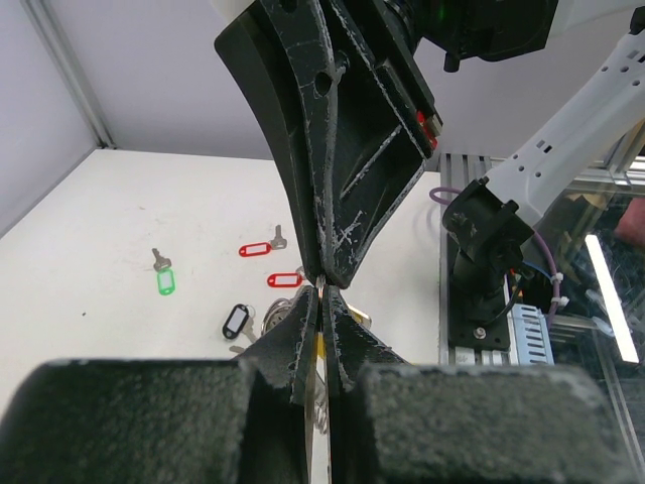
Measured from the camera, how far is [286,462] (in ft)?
0.187

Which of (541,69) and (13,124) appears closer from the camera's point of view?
(541,69)

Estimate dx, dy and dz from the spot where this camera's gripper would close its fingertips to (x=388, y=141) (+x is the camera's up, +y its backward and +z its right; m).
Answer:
(0.066, -0.032, 0.030)

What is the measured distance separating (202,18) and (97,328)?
0.507 meters

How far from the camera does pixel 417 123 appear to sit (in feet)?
0.595

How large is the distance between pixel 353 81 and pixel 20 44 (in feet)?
2.584

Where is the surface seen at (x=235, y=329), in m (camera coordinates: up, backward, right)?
(-0.103, -0.488, -0.108)

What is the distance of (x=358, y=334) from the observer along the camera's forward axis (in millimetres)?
96

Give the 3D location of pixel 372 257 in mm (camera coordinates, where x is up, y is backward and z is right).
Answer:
(-17, -571, 71)

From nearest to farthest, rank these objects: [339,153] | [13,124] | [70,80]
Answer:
[339,153]
[13,124]
[70,80]

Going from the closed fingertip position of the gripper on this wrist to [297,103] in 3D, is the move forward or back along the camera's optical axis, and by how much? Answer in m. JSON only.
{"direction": "forward", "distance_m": 0.021}

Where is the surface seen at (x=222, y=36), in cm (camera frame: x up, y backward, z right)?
(9.3, -17.3, -4.5)

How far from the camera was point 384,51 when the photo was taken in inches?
6.90

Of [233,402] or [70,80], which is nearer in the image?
[233,402]

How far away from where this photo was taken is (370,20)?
0.169 m

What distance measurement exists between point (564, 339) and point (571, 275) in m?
0.108

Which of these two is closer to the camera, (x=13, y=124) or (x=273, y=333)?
(x=273, y=333)

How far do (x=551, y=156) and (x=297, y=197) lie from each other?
1.102ft

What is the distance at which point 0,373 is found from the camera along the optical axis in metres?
0.475

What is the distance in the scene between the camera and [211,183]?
2.352 feet

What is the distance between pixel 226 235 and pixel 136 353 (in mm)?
216

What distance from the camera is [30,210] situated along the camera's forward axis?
2.303ft

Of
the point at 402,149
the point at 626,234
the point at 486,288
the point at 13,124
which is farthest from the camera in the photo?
the point at 13,124

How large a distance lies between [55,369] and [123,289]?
1.915 feet

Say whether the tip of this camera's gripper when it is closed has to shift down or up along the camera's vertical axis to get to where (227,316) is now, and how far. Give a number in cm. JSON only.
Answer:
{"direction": "down", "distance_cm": 7.3}

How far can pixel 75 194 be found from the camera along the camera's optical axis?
718 mm

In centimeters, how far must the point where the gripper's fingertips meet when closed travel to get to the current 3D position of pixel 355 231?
3.1
